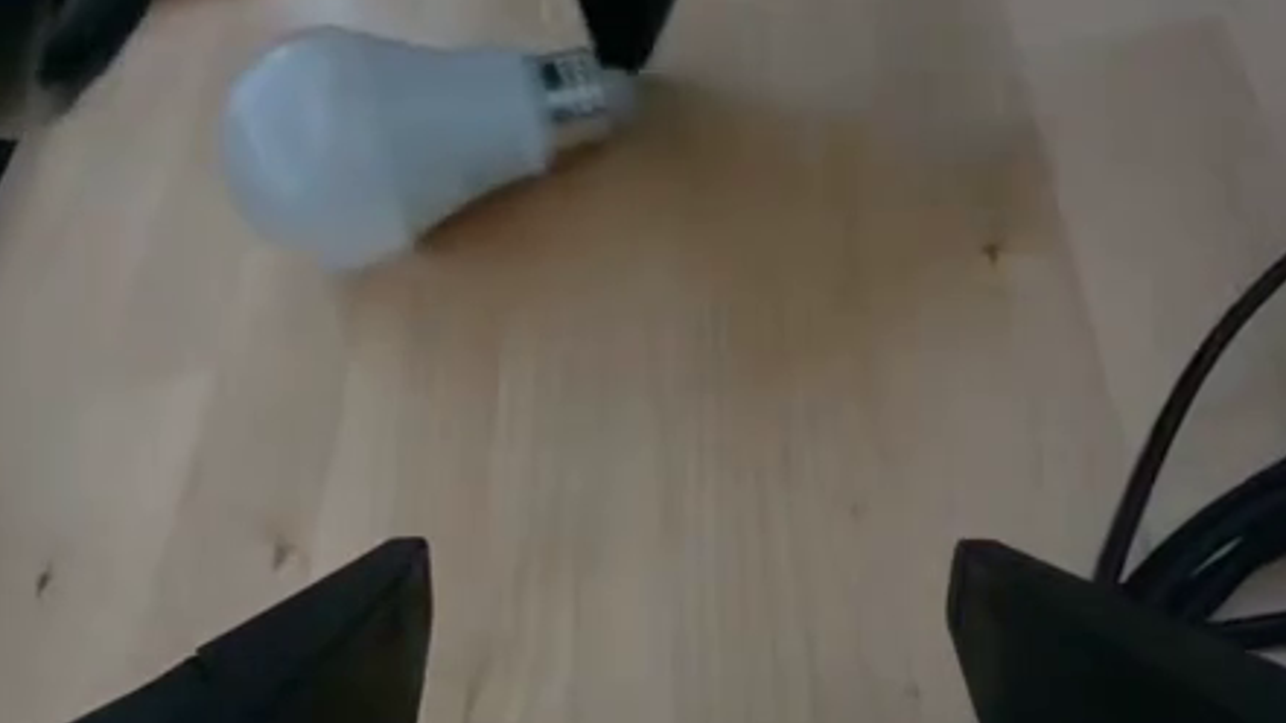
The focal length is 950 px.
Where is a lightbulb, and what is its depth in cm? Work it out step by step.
Position in the image: (374, 144)
Edges: (416, 242), (434, 47)
Size in pixels = sqrt((434 - 416)**2 + (242 - 47)**2) = 196 px
Real size ~ 5.0 cm
Depth = focal length * real size / size in pixels = 950 * 5.0 / 196 = 24.2 cm
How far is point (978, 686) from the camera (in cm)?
9.9
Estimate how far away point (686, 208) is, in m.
0.245
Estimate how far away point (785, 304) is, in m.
0.223
